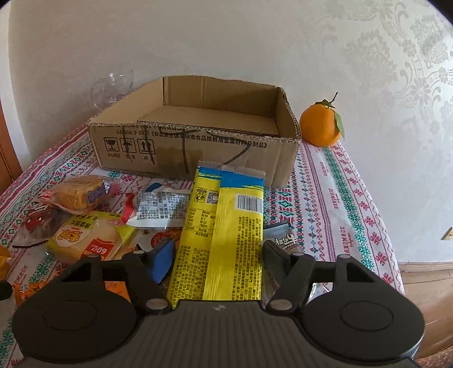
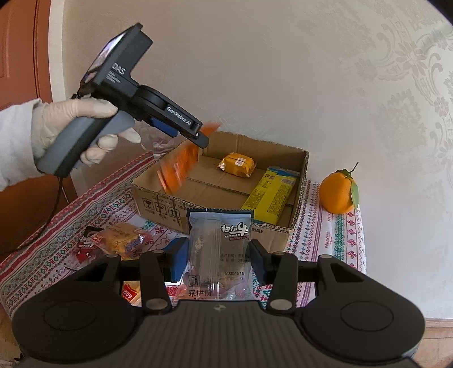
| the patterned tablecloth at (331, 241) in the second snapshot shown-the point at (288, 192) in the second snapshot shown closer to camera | the patterned tablecloth at (331, 241) in the second snapshot shown |
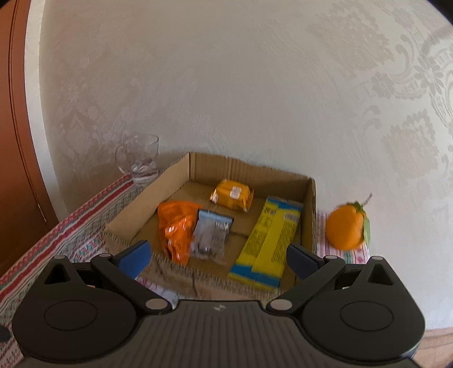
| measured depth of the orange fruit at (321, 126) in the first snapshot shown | 32.7 cm |
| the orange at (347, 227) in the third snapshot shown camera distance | 29.7 cm |
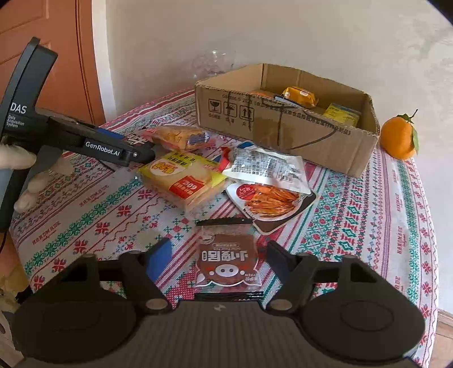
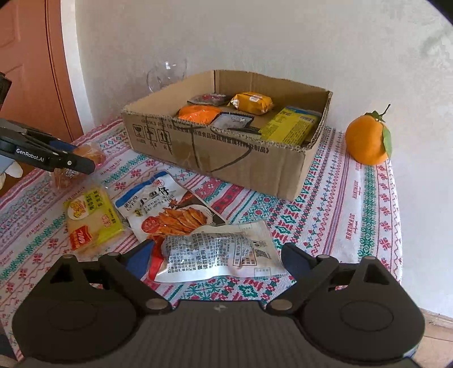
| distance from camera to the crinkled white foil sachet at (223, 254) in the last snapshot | 15.0 cm |
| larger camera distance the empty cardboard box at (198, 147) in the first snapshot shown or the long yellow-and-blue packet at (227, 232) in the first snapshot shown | the empty cardboard box |
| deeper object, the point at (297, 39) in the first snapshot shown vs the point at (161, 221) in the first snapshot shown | the point at (297, 39) in the first snapshot shown |
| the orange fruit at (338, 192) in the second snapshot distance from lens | 34.9 cm |
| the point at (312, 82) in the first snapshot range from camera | 36.9 cm |
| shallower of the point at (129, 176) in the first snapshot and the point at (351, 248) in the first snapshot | the point at (351, 248) in the first snapshot |
